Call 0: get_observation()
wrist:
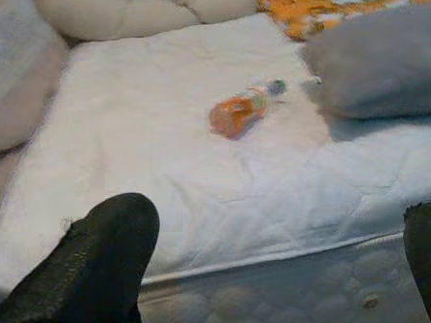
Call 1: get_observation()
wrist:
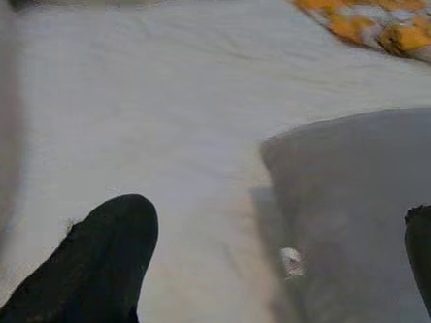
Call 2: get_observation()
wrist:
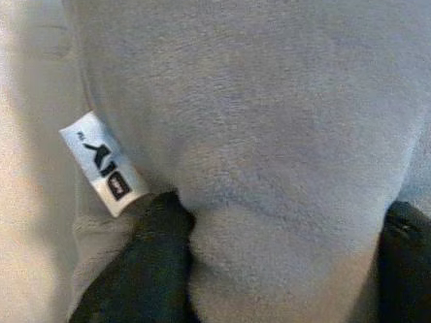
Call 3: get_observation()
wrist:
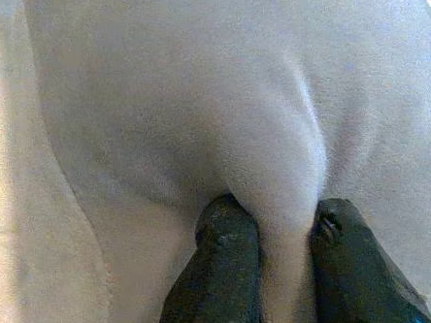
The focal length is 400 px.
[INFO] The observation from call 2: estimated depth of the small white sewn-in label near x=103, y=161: 0.106 meters
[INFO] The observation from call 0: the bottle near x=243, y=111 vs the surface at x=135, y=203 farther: the bottle near x=243, y=111
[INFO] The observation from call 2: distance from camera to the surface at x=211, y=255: 0.076 meters
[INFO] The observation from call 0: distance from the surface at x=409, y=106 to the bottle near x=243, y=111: 0.254 meters
